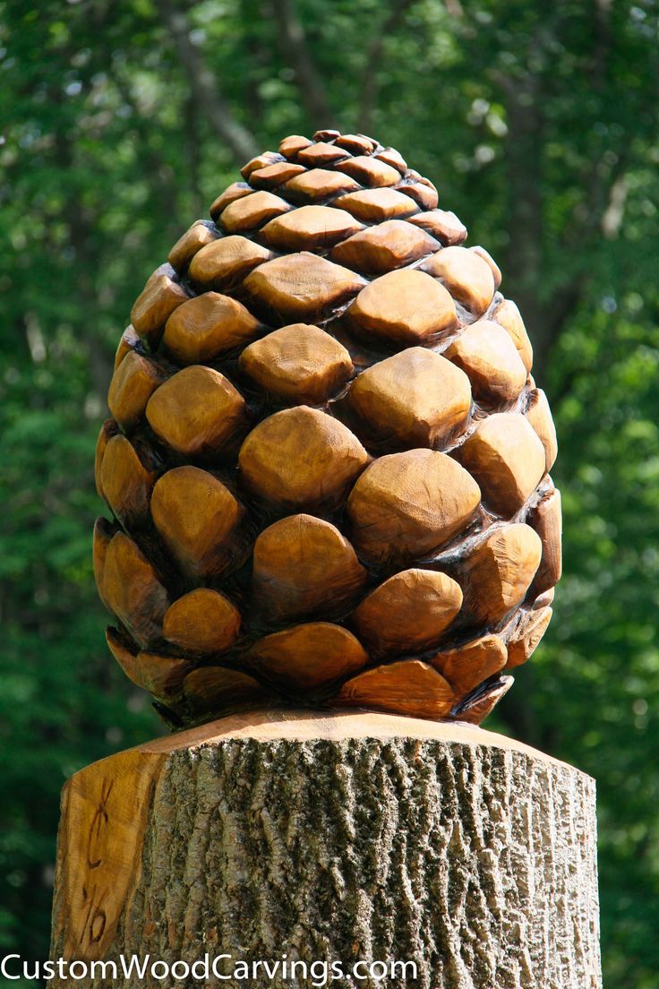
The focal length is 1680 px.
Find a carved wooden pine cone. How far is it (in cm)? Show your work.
Location: (326, 452)
Edge pixels: (326, 131), (326, 704)
Size in the image = 704 - 131 = 573 px
Real size ≈ 52.0 cm
Distance = focal length × real size / size in the image = 1680 × 52.0 / 573 = 152.5 cm
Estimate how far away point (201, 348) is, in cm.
154.8
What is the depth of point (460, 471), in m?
1.494
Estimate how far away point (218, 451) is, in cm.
152.6
